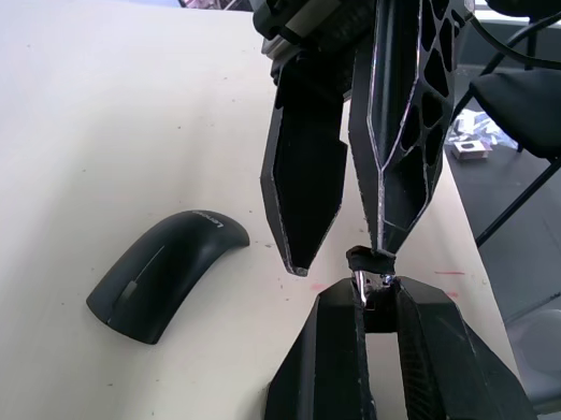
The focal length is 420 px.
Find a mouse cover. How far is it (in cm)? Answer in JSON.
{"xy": [164, 272], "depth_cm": 25.5}
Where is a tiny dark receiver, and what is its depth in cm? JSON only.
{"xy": [367, 272], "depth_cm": 9.5}
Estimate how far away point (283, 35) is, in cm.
13.4
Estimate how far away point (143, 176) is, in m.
0.347
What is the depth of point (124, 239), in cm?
30.2
